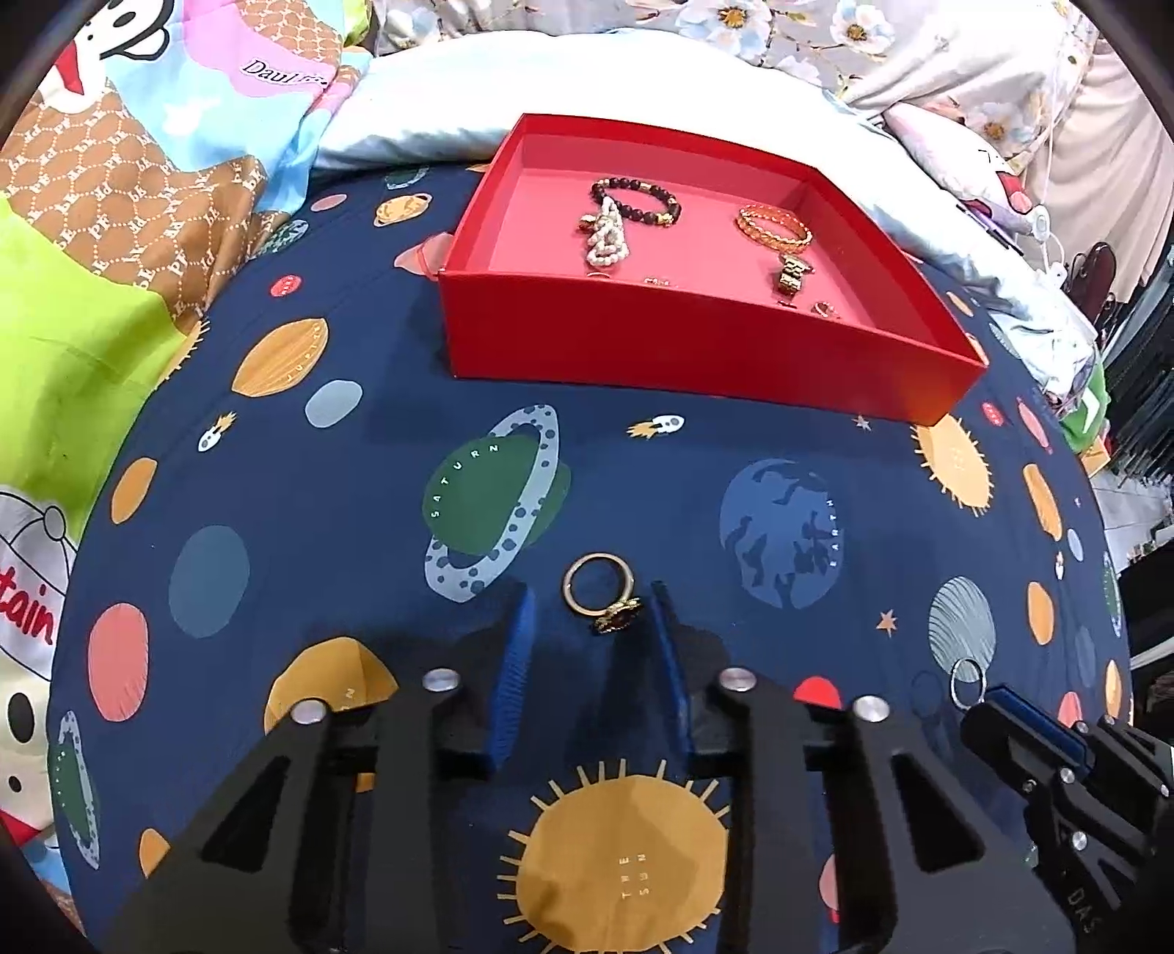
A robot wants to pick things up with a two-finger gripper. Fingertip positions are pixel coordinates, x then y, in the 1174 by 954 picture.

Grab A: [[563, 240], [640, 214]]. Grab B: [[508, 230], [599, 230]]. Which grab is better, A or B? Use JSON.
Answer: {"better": "A", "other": "finger_hits_object"}

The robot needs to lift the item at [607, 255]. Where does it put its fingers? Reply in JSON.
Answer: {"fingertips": [[567, 235], [640, 240]]}

